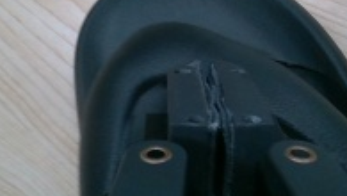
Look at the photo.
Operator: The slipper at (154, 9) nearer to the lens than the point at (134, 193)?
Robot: no
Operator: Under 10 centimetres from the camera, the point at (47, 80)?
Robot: no
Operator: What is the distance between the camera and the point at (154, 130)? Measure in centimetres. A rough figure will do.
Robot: ~9 centimetres
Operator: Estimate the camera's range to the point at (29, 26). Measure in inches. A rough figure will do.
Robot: ~9 inches
